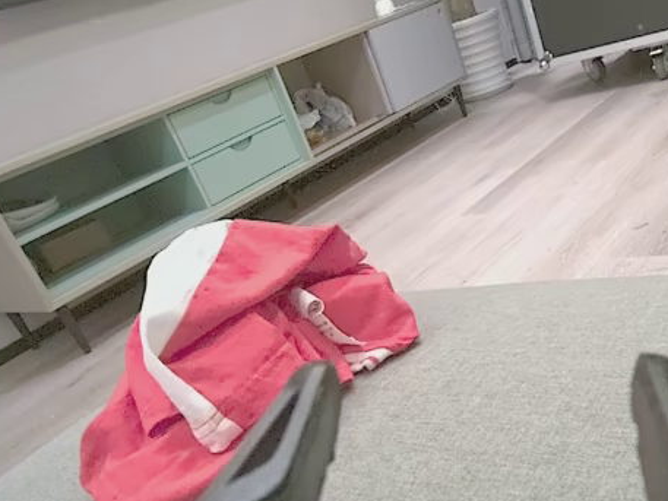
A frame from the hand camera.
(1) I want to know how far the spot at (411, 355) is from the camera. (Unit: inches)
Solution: Around 17 in.
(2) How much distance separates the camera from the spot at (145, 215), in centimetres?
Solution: Somewhere near 240 cm.
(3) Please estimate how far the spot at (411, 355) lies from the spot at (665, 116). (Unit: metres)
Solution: approx 1.91 m
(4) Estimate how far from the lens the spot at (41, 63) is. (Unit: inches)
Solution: The depth is 92 in.
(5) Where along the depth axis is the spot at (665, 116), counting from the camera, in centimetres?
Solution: About 203 cm.
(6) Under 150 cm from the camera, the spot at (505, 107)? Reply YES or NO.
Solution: NO
